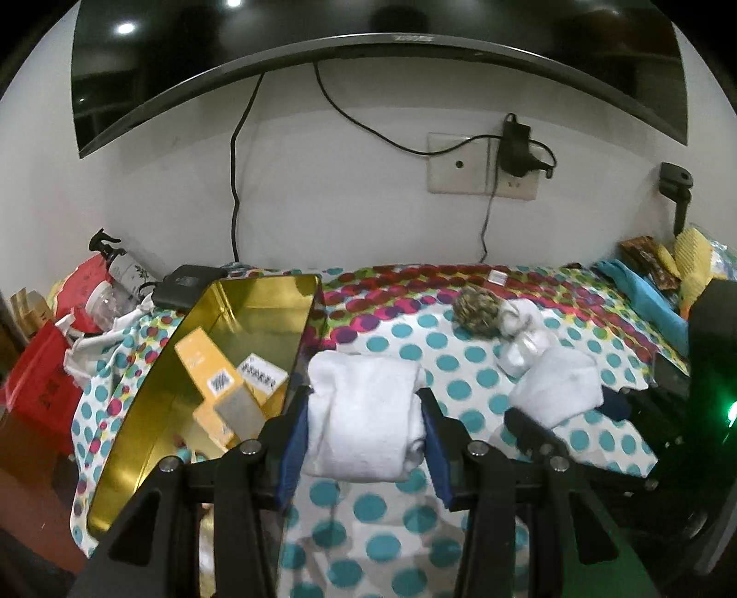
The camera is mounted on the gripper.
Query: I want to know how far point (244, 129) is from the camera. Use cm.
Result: 30.2 cm
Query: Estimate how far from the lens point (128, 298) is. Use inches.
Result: 14.7 in
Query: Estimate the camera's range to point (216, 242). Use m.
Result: 0.418 m
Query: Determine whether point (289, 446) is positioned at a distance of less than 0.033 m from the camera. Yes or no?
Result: no
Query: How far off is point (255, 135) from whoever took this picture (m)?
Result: 0.310 m
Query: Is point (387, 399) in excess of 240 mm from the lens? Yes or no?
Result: no
